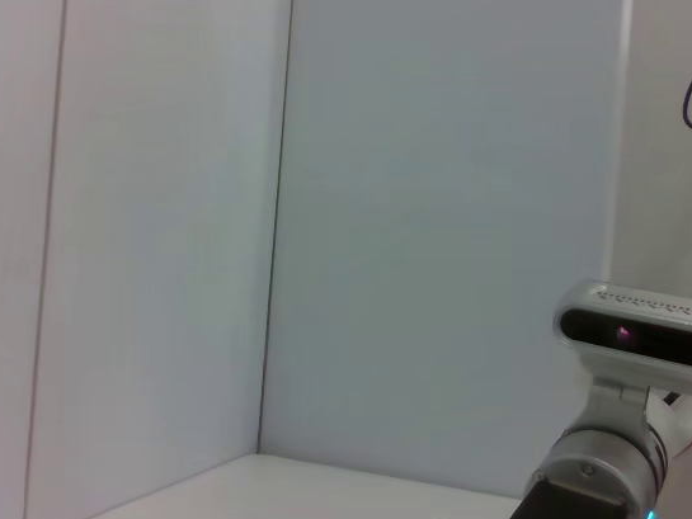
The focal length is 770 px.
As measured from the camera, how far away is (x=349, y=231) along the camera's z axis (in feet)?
3.071

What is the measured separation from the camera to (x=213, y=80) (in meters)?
0.810

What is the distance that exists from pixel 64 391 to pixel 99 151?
0.203 m

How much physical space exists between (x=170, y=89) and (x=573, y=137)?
17.19 inches

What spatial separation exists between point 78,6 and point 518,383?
1.940 ft

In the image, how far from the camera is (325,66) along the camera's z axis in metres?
0.933

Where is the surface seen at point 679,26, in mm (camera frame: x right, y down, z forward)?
(693, -486, 1633)

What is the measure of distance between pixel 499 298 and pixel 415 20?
1.101ft

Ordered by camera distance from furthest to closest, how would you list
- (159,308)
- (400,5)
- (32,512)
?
(400,5) → (159,308) → (32,512)

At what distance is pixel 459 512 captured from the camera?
0.797 meters

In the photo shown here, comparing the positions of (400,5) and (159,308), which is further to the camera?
(400,5)

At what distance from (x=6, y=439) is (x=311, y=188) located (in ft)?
1.555

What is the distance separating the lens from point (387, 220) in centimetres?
92.2

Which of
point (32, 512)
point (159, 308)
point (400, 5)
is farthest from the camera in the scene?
point (400, 5)

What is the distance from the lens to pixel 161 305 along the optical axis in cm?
76.4

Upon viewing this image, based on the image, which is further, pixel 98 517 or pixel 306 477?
pixel 306 477

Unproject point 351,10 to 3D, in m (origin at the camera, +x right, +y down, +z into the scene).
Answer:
(0.006, -0.294, 0.921)

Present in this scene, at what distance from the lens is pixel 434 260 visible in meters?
0.906

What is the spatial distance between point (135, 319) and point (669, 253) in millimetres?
1295

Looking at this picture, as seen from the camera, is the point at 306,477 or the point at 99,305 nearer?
the point at 99,305

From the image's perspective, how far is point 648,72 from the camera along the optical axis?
1.677 m

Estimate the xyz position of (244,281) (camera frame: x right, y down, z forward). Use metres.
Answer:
(-0.121, 0.026, 0.915)

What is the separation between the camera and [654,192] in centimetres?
167.5
